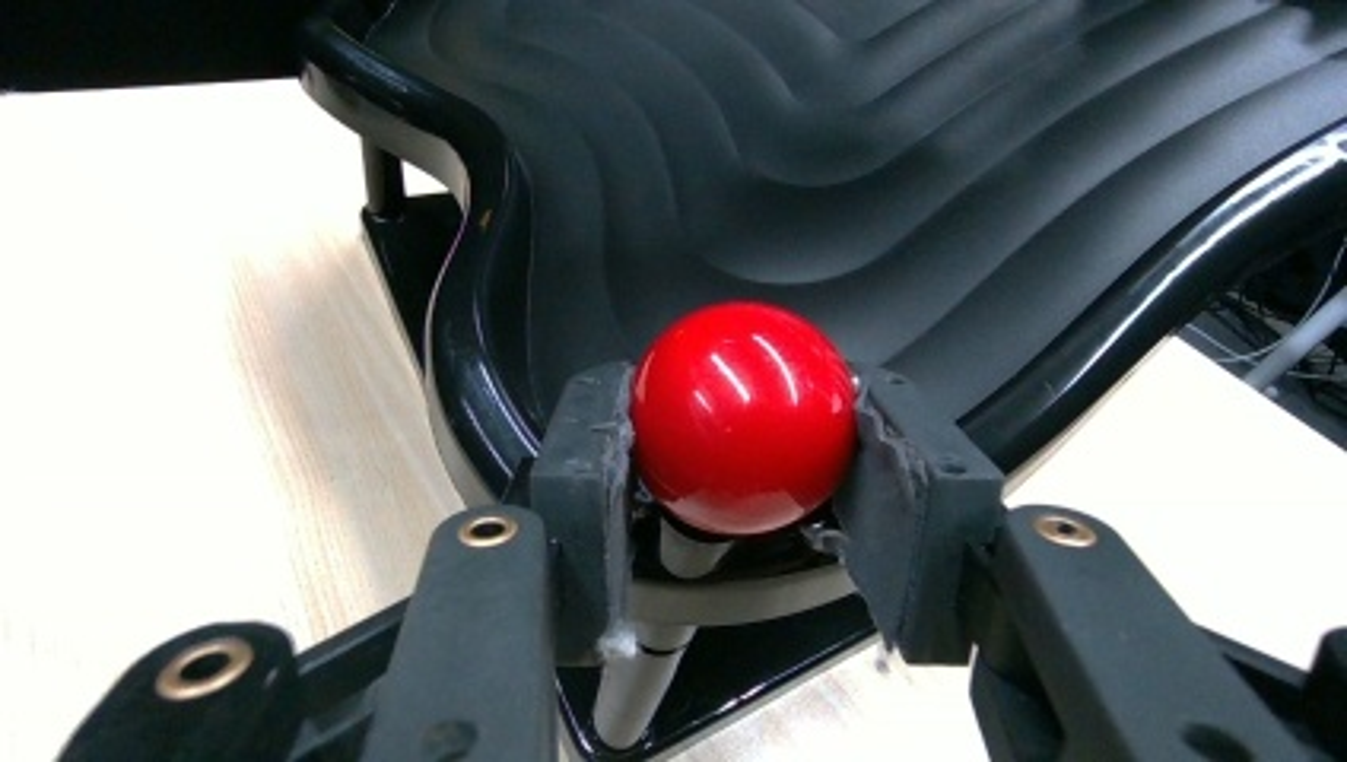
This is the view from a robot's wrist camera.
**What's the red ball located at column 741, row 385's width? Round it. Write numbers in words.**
One inch.

